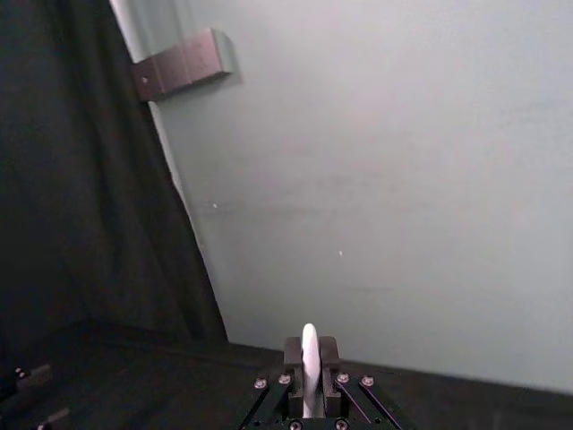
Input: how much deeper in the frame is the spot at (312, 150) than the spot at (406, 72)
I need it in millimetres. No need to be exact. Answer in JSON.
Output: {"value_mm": 130}
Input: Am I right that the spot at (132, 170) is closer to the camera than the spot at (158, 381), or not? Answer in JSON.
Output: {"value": false}
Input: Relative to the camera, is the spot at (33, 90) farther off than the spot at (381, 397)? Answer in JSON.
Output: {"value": true}
